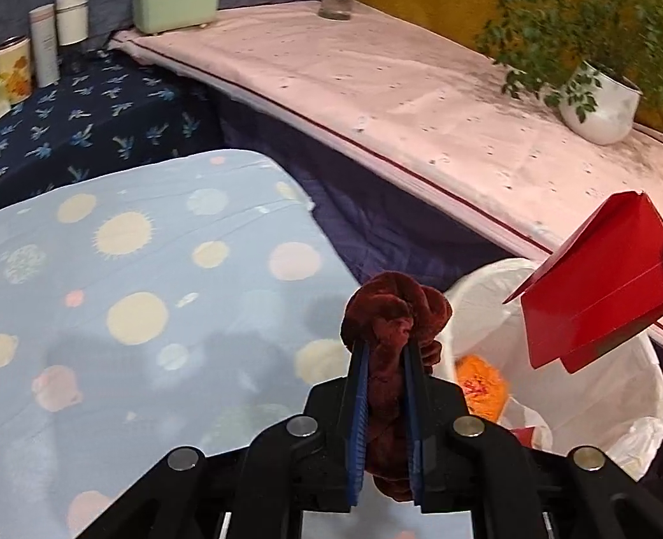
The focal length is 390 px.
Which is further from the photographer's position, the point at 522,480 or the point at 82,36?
the point at 82,36

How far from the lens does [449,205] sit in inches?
16.72

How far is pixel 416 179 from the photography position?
0.44m

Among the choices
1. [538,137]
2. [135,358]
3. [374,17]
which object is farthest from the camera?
[374,17]

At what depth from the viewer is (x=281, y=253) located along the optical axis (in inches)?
14.35

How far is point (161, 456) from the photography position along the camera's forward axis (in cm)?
22.7

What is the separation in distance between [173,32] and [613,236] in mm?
900

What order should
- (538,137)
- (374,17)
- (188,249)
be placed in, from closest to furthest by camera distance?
(188,249), (538,137), (374,17)

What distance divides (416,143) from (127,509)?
460 mm

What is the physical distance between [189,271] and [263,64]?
0.42 metres

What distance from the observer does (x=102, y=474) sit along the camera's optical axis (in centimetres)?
20.9

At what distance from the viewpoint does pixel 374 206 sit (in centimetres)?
69.2

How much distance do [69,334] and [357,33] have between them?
2.922ft

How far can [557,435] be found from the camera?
1.339 ft

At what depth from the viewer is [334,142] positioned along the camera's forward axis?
480mm

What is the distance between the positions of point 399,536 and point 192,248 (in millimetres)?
297

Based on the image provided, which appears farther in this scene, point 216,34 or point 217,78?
point 216,34

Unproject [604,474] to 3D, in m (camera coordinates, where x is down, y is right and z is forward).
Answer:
(0.041, 0.050, 0.054)

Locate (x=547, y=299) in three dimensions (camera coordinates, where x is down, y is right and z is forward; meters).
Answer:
(0.016, 0.106, 0.172)

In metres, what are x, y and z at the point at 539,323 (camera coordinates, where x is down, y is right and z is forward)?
(0.029, 0.104, 0.177)

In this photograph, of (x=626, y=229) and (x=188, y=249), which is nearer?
(x=626, y=229)

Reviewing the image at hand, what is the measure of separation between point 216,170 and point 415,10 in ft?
2.96

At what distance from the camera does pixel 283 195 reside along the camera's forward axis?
425 mm
